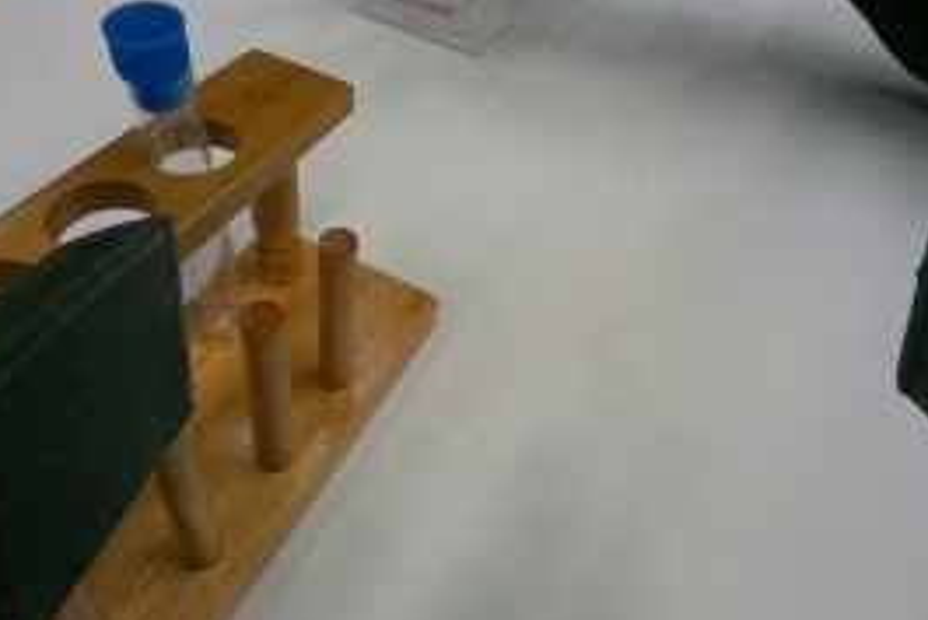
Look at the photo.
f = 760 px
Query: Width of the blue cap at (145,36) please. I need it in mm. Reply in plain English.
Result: Just about 14 mm.
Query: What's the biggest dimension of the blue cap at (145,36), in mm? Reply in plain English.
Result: Around 22 mm long.
